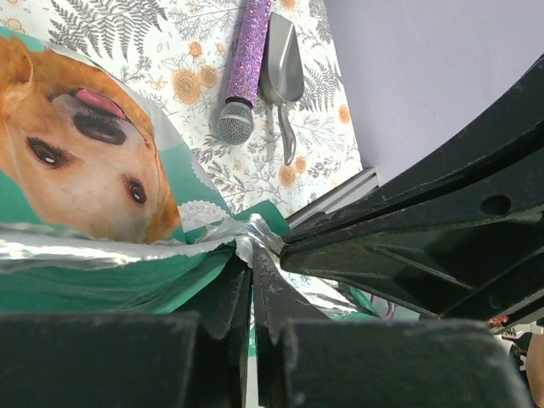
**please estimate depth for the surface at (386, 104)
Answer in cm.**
75.0 centimetres.

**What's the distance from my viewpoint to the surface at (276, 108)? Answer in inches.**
23.8 inches.

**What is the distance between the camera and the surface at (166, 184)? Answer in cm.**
17.7 centimetres.

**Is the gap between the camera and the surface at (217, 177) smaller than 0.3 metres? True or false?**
False.

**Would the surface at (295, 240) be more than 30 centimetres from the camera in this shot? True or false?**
False.

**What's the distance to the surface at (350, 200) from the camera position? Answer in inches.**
29.4 inches.

